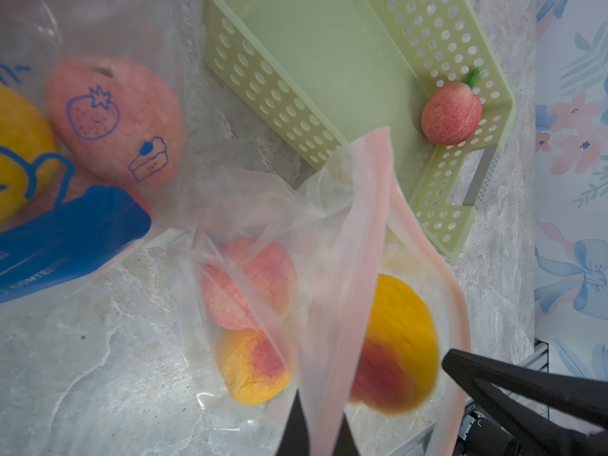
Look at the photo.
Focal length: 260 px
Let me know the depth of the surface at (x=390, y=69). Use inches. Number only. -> 12.2
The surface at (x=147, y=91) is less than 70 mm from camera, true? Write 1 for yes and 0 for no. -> 0
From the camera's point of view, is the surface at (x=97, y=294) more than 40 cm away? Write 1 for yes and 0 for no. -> 0
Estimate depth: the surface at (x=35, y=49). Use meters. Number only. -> 0.176
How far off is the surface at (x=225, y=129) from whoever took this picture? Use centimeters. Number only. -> 22.8
